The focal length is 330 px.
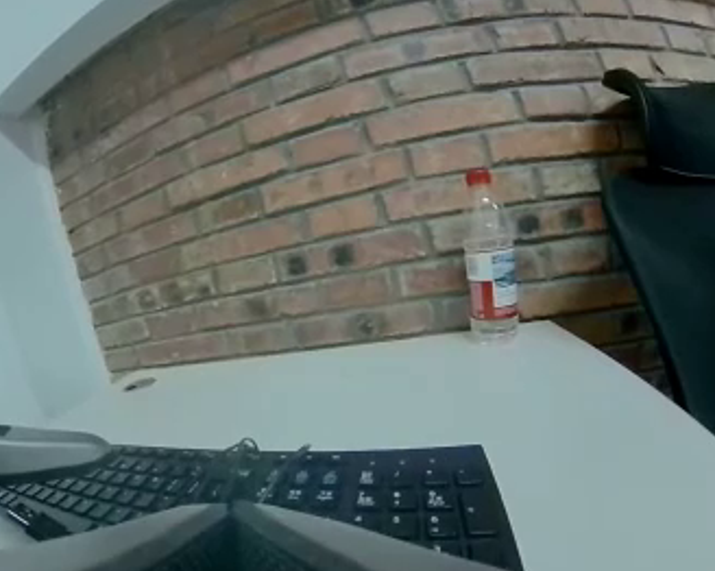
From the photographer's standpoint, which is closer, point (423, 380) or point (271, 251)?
point (423, 380)

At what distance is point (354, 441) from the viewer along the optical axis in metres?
0.297

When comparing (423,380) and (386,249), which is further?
(386,249)

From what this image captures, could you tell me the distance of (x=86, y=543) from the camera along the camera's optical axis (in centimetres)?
4.6

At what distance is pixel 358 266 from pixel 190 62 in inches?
19.45

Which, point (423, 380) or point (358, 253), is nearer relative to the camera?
point (423, 380)

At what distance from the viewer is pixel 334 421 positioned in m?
0.334

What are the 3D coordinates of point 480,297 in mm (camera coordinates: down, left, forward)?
(13, -169, 472)

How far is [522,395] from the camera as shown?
34.0cm

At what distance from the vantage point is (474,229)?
18.62 inches

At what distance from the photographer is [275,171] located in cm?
54.8

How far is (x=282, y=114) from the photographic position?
53.7 cm

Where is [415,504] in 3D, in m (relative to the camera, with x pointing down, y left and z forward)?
(0.129, -0.043, 0.182)

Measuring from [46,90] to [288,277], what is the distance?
69.6 cm

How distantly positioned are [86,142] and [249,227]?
44.8cm

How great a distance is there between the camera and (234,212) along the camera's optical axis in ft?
1.832

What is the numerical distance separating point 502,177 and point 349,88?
0.271 metres

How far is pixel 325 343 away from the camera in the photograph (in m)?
0.577

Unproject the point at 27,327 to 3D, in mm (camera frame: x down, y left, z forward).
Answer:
(57, 657, 445)

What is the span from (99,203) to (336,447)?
2.253 ft

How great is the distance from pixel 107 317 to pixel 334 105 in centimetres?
63.3
